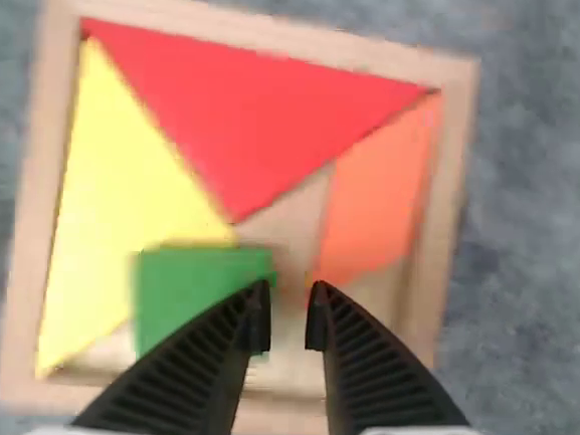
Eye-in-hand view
Estimate the camera's range to the green square seen at 188,287. Answer: 12.9 centimetres
Estimate the camera's range to the red triangle seen at 257,102. Answer: 13.2 centimetres
Estimate the camera's range to the square wooden tray seen at 449,214. Answer: 13.9 centimetres
Estimate the camera's range to the yellow triangle seen at 118,192. Answer: 13.0 centimetres
